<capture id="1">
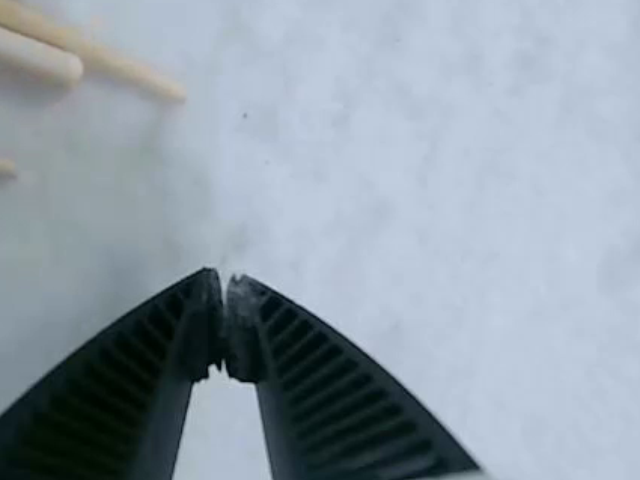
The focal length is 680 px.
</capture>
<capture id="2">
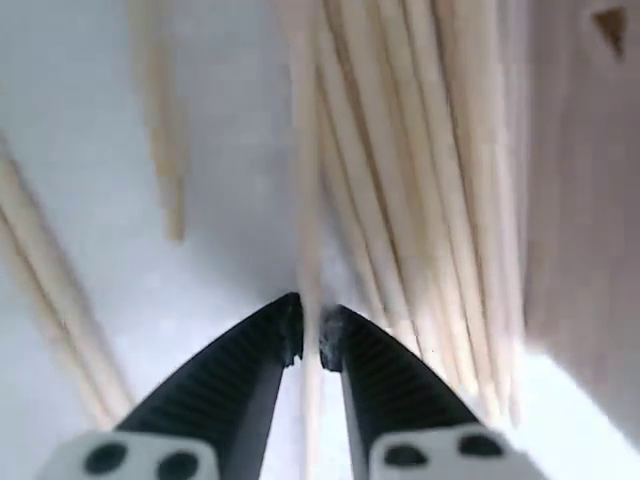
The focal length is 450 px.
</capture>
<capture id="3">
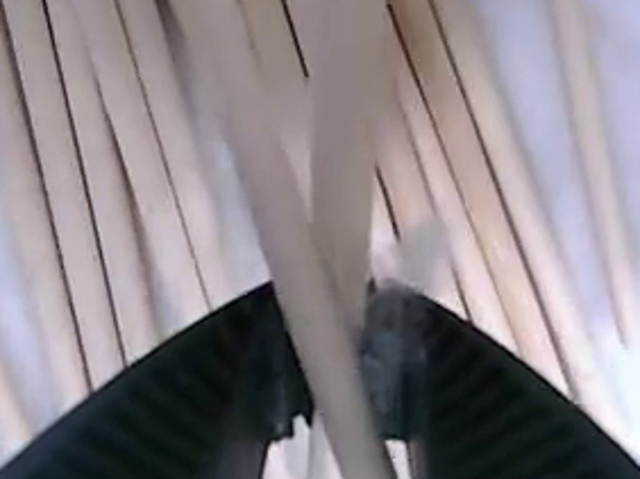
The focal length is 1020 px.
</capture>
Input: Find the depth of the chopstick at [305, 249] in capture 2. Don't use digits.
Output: One hundred twenty-four millimetres
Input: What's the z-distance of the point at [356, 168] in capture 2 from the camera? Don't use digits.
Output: One hundred sixteen millimetres
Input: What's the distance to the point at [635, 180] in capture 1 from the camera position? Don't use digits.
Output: One hundred seventy-six millimetres
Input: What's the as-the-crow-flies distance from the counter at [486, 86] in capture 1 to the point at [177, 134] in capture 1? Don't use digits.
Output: Seventy-four millimetres
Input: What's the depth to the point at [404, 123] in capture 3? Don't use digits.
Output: One hundred sixty-five millimetres
